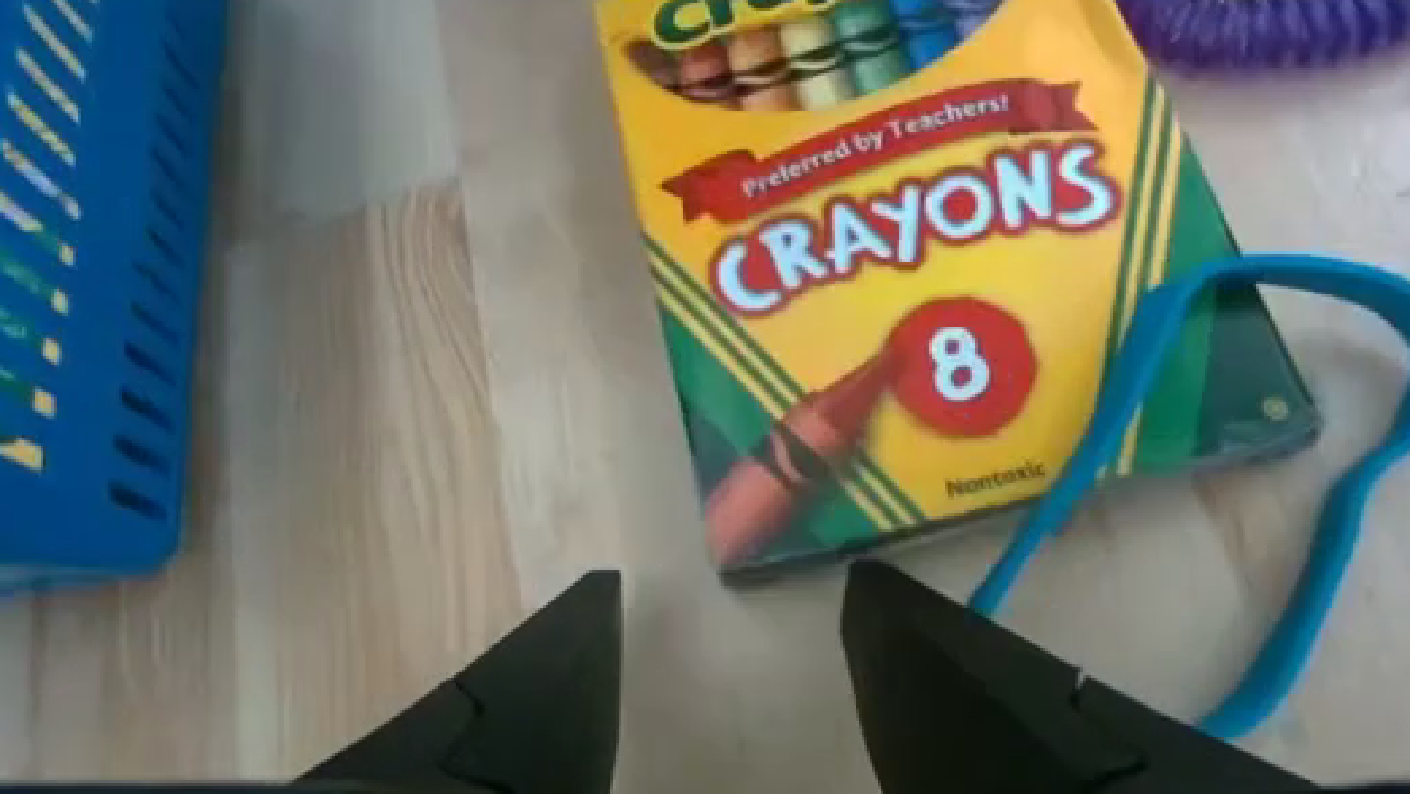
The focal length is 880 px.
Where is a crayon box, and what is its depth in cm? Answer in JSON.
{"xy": [922, 193], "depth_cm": 10.7}
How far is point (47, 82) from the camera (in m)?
0.11
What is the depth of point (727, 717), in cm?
10.4
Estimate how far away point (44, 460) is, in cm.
10.2
